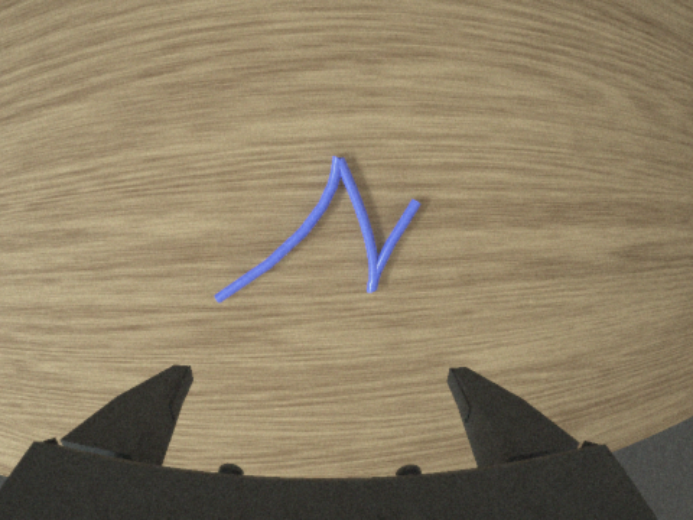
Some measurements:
Question: which one is more distant the point at x=397, y=340 or the point at x=150, y=213
Answer in JSON.
Answer: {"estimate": "point at x=397, y=340"}

Question: Give me the depth of the point at x=654, y=111. Answer in centimetres. Answer in JSON.
Answer: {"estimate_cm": 21.1}

Question: How far away does the point at x=507, y=302 sit from the point where this was shot, in centimetres? Answer in JSON.
Answer: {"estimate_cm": 24.4}

Question: Estimate the true distance between the point at x=15, y=306 and the point at x=689, y=344. Answer in centimetres. Answer in JSON.
Answer: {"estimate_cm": 61.1}

